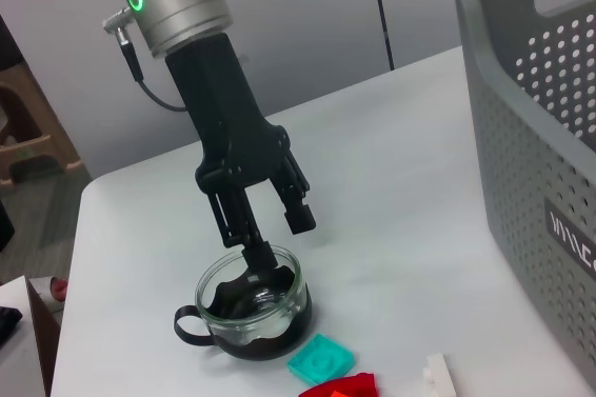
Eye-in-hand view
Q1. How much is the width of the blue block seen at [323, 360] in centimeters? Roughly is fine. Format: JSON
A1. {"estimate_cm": 3}

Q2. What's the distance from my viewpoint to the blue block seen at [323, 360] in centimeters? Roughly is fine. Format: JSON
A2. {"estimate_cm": 40}

